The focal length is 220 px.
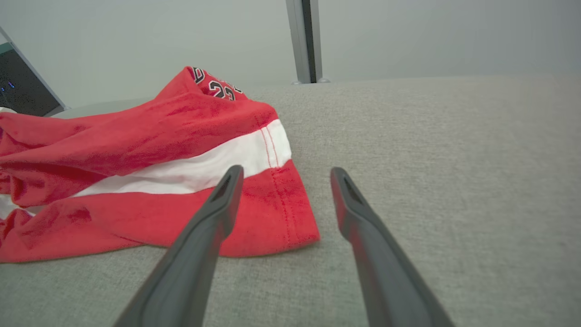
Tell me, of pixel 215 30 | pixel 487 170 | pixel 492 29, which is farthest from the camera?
pixel 215 30

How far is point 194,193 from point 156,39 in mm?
662

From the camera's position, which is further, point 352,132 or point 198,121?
point 352,132

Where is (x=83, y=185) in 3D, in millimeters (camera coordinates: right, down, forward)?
(-176, 21, 184)

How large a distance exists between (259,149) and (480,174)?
158 millimetres

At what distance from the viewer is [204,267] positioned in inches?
2.57

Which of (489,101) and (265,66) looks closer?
(489,101)

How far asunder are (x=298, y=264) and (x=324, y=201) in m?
0.046

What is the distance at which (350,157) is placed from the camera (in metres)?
0.184

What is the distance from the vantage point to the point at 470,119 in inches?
7.89

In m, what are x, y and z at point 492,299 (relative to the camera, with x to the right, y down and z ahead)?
(0.097, 0.066, 0.101)

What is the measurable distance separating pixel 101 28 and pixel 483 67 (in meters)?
1.031

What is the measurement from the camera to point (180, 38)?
0.608m

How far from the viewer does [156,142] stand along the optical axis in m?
0.162

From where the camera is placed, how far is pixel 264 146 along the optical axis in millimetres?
160

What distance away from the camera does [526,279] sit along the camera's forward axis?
10.3cm

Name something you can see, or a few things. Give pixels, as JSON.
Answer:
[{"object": "dark panel", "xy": [22, 86]}]

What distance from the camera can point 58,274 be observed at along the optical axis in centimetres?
14.9
